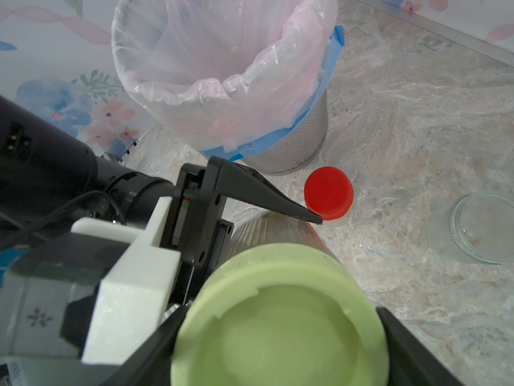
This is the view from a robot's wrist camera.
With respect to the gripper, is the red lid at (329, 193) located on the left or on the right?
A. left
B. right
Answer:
B
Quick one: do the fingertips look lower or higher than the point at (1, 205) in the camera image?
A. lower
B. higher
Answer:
A
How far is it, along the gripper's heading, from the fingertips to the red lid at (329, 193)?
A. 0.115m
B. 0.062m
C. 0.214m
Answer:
C
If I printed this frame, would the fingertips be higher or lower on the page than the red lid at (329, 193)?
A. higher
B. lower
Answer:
B
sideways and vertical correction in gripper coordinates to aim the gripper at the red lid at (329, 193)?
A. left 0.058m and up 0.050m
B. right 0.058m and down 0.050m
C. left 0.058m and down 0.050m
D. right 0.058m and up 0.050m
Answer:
B
